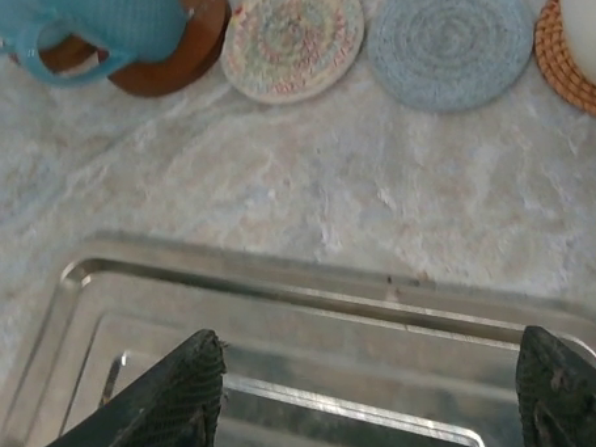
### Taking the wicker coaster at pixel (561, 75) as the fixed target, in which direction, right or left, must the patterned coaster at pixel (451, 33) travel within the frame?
right

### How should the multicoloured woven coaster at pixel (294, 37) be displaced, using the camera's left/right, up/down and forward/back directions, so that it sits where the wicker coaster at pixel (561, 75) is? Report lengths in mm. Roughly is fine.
165 millimeters to the right; 37 millimeters down; 58 millimeters back

